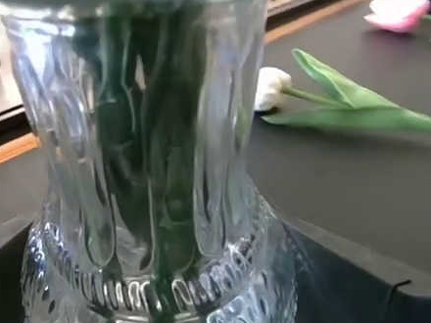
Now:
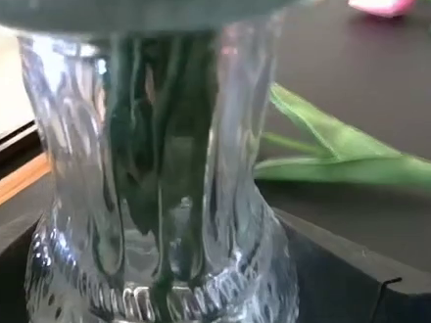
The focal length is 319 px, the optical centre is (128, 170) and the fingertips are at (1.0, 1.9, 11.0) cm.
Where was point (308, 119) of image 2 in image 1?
[331, 77]
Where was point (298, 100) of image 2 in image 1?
[323, 65]
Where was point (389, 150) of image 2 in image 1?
[394, 103]
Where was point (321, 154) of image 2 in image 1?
[339, 105]
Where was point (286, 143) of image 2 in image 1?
[311, 100]
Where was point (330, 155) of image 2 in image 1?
[347, 105]
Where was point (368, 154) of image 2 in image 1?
[378, 105]
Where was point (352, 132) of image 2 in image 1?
[365, 91]
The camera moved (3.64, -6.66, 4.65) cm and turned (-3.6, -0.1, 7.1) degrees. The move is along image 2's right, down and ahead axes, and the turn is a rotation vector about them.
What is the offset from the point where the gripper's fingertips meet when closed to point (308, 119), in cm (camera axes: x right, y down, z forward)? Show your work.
Match in image 1: (331, 77)
Lens distortion: small
Corrected for the turn = (331, 77) rotated by (3.6, 0.1, -7.1) degrees = (322, 29)
Disparity in y = 29 - 119 = -90 px
Pixels from centre = 29 - 170 = -141 px
Depth = (focal length · move down - pixels from centre · move ahead) / disparity = (319 · (-6.66) - (-141) · 4.65) / (-90) = (-2124.54 - (-655.65)) / (-90) = -1468.89 / (-90) = 16.3 cm
Right of the camera = (x - centre x) · depth / focal length = (308 - 128) · 16.3 / 319 = 9.2 cm
Down from the camera = (y - centre y) · depth / focal length = (119 - 170) · 16.3 / 319 = -2.6 cm
From the fingertips = (right, down, depth) - fingertips = (9.2, -2.6, 16.3) - (1.0, 1.9, 11.0) = (8.2, -4.5, 5.3) cm
Between the fingers? no
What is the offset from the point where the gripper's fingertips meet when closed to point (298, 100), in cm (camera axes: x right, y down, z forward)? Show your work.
Match in image 1: (323, 65)
Lens distortion: small
Corrected for the turn = (323, 65) rotated by (3.6, 0.1, -7.1) degrees = (313, 18)
Disparity in y = 18 - 100 = -82 px
Pixels from centre = 18 - 170 = -152 px
Depth = (focal length · move down - pixels from centre · move ahead) / disparity = (319 · (-6.66) - (-152) · 4.65) / (-82) = (-2124.54 - (-706.8)) / (-82) = -1417.74 / (-82) = 17.3 cm
Right of the camera = (x - centre x) · depth / focal length = (298 - 128) · 17.3 / 319 = 9.2 cm
Down from the camera = (y - centre y) · depth / focal length = (100 - 170) · 17.3 / 319 = -3.8 cm
From the fingertips = (right, down, depth) - fingertips = (9.2, -3.8, 17.3) - (1.0, 1.9, 11.0) = (8.2, -5.7, 6.3) cm
Between the fingers? no
